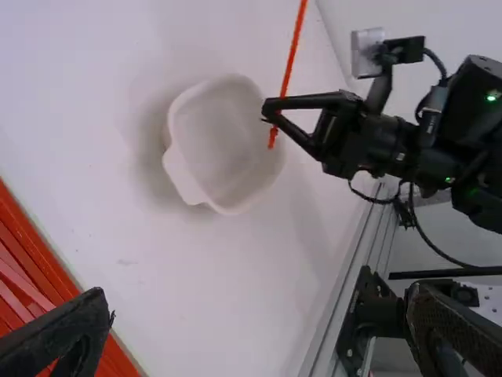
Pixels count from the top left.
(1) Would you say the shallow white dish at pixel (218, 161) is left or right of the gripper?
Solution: left
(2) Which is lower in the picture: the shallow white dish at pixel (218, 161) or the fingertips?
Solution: the fingertips
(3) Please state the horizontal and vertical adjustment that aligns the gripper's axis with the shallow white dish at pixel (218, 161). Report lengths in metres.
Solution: 0.050 metres to the left, 0.064 metres down
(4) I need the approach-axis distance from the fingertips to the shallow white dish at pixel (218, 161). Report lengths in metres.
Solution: 0.296 metres
